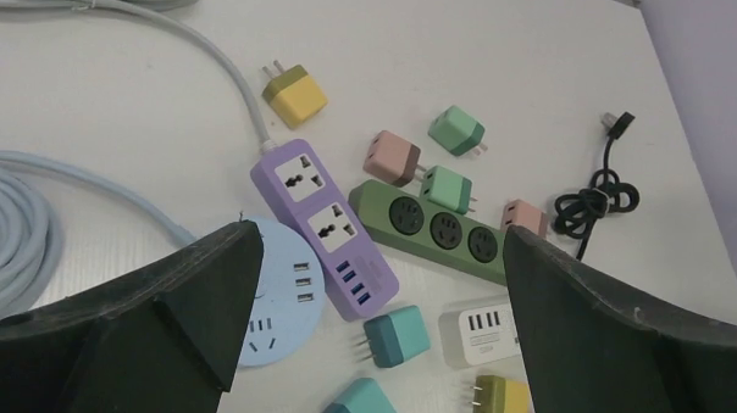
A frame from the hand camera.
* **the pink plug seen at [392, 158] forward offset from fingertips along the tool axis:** 0.221 m
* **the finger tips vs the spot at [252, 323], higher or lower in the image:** higher
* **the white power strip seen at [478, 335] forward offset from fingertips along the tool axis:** 0.082 m
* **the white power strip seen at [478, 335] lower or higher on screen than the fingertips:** lower
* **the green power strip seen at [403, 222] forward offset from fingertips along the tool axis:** 0.162 m
